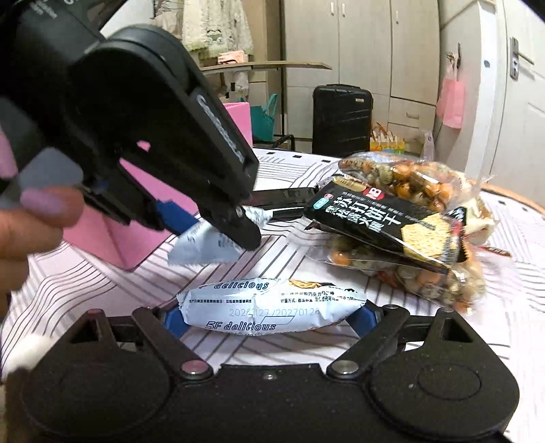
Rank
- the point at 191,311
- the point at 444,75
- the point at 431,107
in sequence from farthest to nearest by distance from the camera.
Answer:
1. the point at 431,107
2. the point at 444,75
3. the point at 191,311

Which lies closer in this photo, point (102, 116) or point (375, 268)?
point (102, 116)

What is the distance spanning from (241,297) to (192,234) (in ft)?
0.149

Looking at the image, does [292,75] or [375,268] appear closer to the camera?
[375,268]

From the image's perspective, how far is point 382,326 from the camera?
7.5cm

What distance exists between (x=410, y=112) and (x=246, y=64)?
3.921 ft

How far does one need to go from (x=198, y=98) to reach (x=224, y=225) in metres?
0.060

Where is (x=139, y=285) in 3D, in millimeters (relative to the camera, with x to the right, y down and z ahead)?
(-106, 41, 184)

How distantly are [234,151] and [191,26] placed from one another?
1.464m

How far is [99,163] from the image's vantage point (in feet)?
0.293

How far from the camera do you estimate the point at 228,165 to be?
0.277ft

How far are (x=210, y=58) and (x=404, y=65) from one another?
1.206 m

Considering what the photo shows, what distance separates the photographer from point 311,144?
151.7cm

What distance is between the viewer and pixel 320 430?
0.037m

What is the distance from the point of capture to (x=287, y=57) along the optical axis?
1.319m

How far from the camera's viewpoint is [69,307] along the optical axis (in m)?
0.159

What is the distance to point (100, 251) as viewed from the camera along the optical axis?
196 mm

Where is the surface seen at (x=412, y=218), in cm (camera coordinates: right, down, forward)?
(8.7, -1.0, 13.9)

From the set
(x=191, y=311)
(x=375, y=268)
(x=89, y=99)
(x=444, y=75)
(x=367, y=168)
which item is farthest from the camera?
(x=444, y=75)

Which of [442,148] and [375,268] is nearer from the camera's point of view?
[375,268]

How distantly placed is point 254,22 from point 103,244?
1795 mm

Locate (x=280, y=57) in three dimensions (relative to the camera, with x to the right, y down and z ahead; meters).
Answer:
(0.066, -1.152, 1.364)

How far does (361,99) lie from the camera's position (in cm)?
121.7
